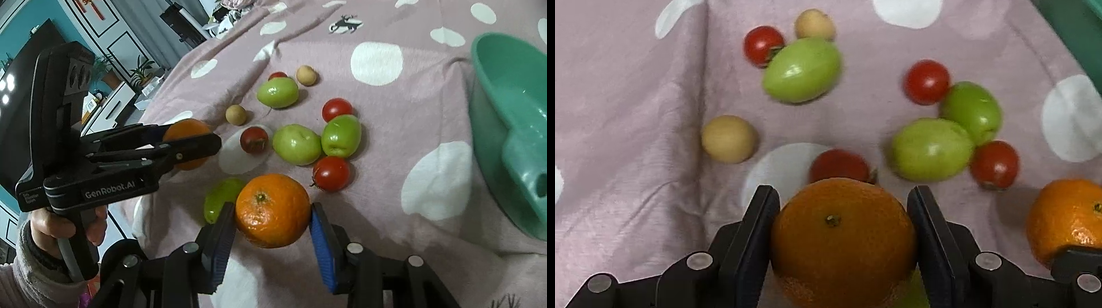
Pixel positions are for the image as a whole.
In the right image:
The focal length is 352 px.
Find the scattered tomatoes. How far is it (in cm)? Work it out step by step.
Pixel: (926, 81)
Opposite edges: (912, 101), (940, 63)
Size in the image = √((940 - 912)² + (101 - 63)²) = 47 px
True size ≈ 3.1 cm
Distance = focal length · true size / size in the image = 352 · 3.1 / 47 = 23.2 cm
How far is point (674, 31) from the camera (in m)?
0.208
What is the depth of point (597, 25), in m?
0.236
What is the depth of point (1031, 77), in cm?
24.3
